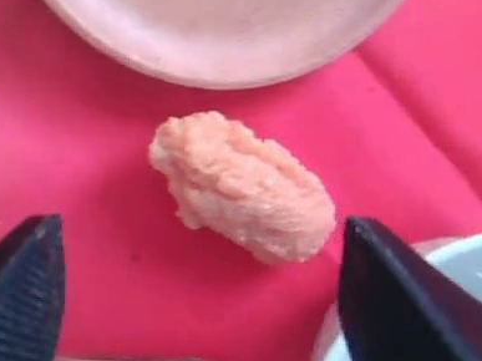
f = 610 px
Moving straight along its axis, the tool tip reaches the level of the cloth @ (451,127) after 111 mm.
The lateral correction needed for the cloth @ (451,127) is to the right.
